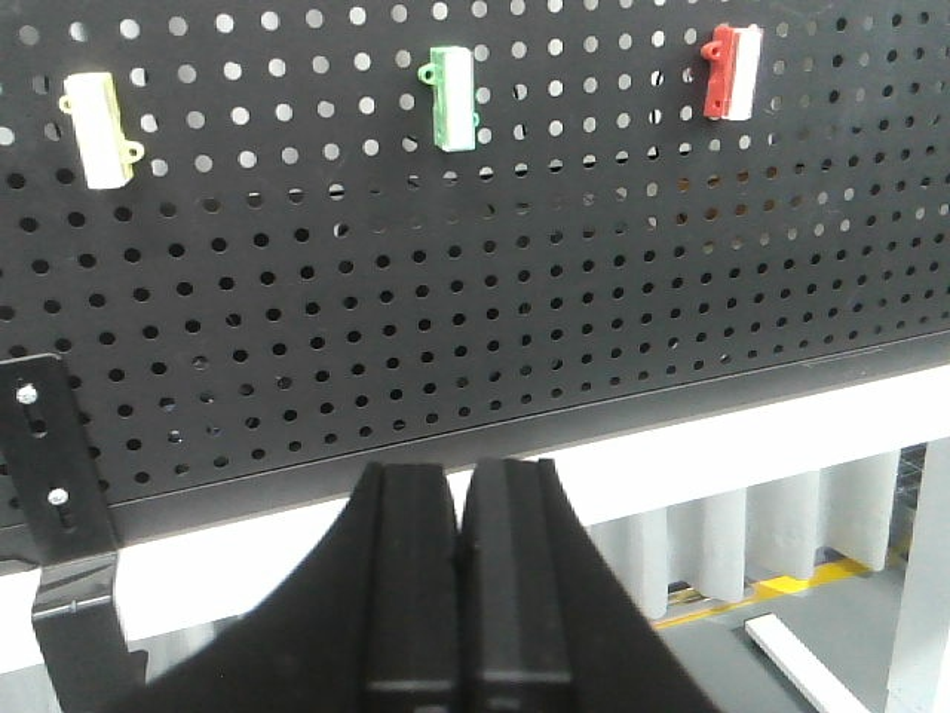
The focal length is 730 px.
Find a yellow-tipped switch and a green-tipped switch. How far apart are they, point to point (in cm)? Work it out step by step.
Yellow-tipped switch: pixel (103, 129), depth ≈ 25.4 cm
Green-tipped switch: pixel (453, 97), depth ≈ 27.8 cm
Gap across the image ≈ 12.2 cm
Depth gap = 27.8 − 25.4 = 2.4 cm
Distance = √(gap across the image² + depth gap²) = √(12.2² + 2.4²) = 12.4 cm
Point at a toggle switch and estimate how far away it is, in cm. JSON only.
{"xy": [735, 70], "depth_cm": 31.0}
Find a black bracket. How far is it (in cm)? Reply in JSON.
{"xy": [52, 492], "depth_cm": 30.1}
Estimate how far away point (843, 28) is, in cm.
33.7
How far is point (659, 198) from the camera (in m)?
0.337
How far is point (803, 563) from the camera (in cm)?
145.0
